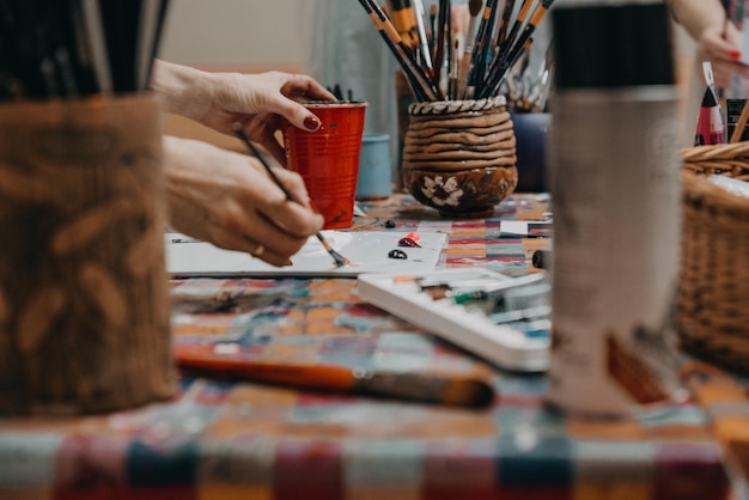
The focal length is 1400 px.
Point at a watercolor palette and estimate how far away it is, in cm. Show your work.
Pixel: (308, 255)
Endpoints: (166, 262), (442, 248)
Apparent size = sqrt((442 - 166)**2 + (262 - 248)**2) = 276 px
True size ~ 23.5 cm
Distance from the camera = focal length * true size / apparent size = 1400 * 23.5 / 276 = 119.2 cm
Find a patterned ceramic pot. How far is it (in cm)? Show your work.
Pixel: (460, 156)
Endpoints: (454, 101), (467, 217)
Apparent size = sqrt((467 - 454)**2 + (217 - 101)**2) = 117 px
True size ~ 11.6 cm
Distance from the camera = focal length * true size / apparent size = 1400 * 11.6 / 117 = 138.8 cm
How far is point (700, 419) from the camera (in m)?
0.84
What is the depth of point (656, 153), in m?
0.82
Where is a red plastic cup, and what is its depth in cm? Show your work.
Pixel: (329, 158)
Endpoints: (327, 101), (332, 229)
Apparent size = sqrt((332 - 327)**2 + (229 - 101)**2) = 128 px
True size ~ 12.5 cm
Distance from the camera = focal length * true size / apparent size = 1400 * 12.5 / 128 = 136.7 cm
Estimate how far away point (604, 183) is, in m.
0.81
